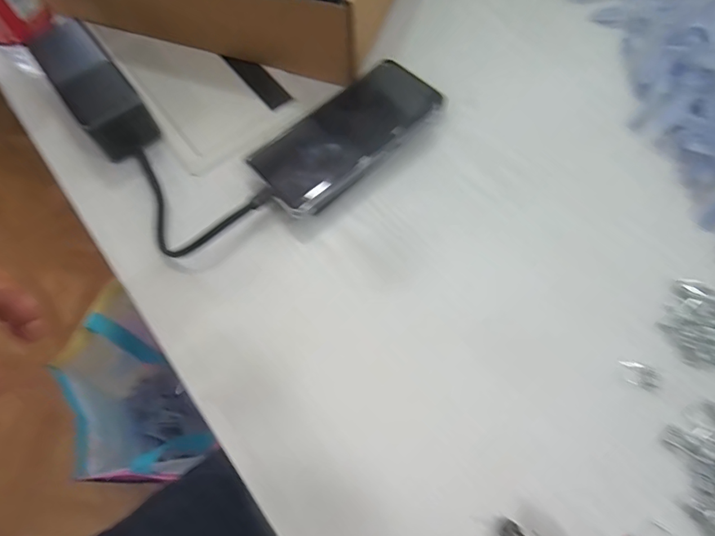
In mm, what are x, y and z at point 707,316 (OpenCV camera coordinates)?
(245, 34, 317)

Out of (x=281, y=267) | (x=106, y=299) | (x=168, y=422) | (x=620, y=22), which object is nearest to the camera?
(x=281, y=267)

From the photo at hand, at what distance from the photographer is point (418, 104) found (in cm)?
40.7

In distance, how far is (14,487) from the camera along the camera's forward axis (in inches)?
36.96

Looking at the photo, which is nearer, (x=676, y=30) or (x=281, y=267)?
(x=281, y=267)

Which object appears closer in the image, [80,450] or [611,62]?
[611,62]

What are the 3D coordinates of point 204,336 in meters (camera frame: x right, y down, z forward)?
(-0.112, 0.050, 0.329)

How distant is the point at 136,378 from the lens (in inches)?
36.19

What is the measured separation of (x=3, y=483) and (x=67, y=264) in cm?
49.3

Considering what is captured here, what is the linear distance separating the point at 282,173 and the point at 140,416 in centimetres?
76.0

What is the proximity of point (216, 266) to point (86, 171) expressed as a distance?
0.150 m

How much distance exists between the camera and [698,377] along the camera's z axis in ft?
1.009

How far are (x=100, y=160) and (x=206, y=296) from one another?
164 mm

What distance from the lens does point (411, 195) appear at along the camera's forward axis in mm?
384

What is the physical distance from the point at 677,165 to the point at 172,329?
0.424 metres

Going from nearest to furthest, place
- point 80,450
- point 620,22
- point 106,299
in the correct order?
point 620,22, point 80,450, point 106,299

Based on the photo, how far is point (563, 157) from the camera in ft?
1.319

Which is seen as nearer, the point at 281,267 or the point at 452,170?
the point at 281,267

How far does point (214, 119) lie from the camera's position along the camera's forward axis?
41.9 centimetres

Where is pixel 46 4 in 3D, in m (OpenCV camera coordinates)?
(-0.280, -0.237, 0.408)

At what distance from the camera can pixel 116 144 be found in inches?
14.96

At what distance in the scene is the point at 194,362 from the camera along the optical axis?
1.053 feet

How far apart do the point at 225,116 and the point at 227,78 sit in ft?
0.151
